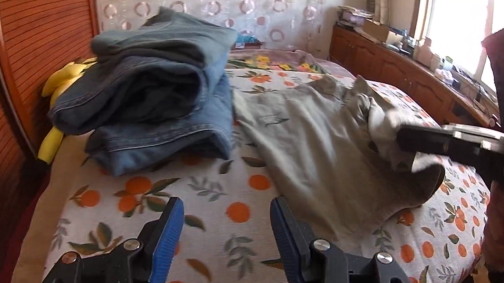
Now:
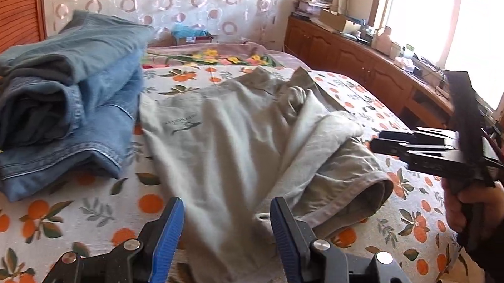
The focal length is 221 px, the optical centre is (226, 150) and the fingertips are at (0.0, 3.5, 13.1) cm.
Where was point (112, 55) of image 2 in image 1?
[219, 50]
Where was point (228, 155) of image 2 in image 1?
[318, 147]
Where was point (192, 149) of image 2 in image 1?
[287, 140]
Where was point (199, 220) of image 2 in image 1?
[306, 195]
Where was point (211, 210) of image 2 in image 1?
[314, 188]
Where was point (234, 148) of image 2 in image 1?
[322, 141]
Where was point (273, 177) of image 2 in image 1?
[355, 166]
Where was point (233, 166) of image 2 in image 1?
[324, 156]
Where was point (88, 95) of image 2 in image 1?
[208, 82]
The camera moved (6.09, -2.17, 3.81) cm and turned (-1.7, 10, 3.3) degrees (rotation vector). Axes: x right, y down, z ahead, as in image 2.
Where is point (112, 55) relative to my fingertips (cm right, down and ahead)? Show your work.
Match in image 1: (219, 50)
Lens distortion: too large to triangulate
Depth ≈ 18.8 cm
Right of the camera ≈ -11.7 cm
Down from the camera ≈ -9.8 cm
Offset = (right, down, depth) - fingertips = (-11.7, -9.8, 18.8) - (0.0, 3.5, 13.1) = (-11.7, -13.3, 5.7) cm
Would the fingertips close on that exact spot? no
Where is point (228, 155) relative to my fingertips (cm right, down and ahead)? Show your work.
Match in image 1: (318, 147)
Lens distortion: too large to triangulate
Depth ≈ 21.7 cm
Right of the camera = (x - centre x) * depth / focal length = (228 - 226) * 21.7 / 221 = 0.2 cm
Down from the camera = (y - centre y) * depth / focal length = (155 - 150) * 21.7 / 221 = 0.5 cm
Offset = (right, down, depth) - fingertips = (0.2, 0.5, 21.7) - (0.0, 3.5, 13.1) = (0.2, -3.0, 8.6) cm
Would the fingertips close on that exact spot? no
